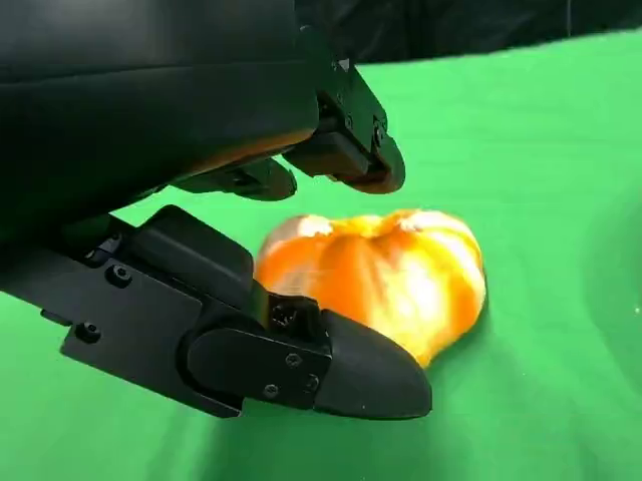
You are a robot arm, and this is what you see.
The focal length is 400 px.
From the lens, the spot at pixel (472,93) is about 33.8cm away.
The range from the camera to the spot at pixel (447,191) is 24.8cm.
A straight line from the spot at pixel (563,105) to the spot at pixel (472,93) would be 7.4cm long.
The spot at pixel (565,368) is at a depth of 14.9cm.
